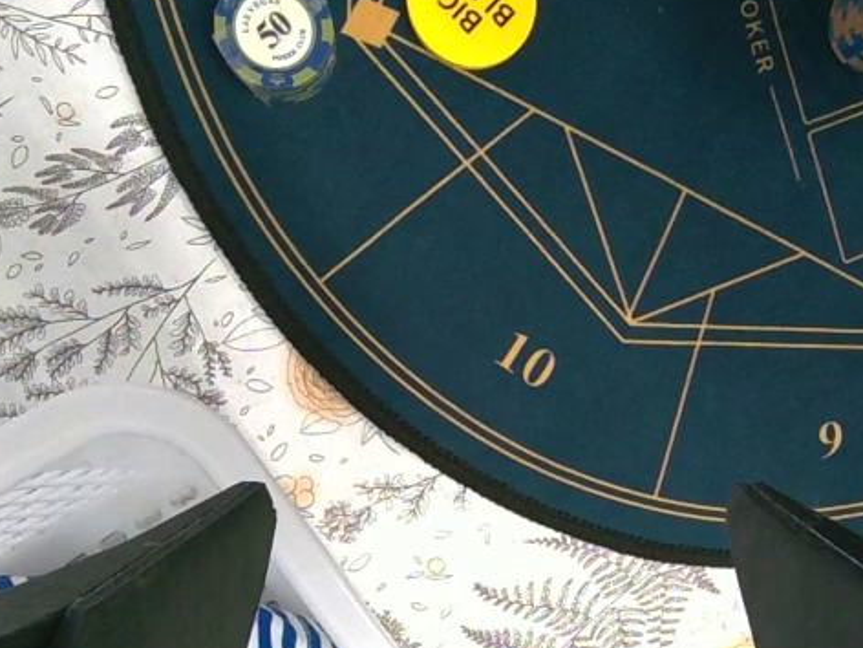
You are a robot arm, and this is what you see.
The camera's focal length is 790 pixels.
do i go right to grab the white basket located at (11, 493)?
no

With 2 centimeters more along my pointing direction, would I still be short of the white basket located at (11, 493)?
yes

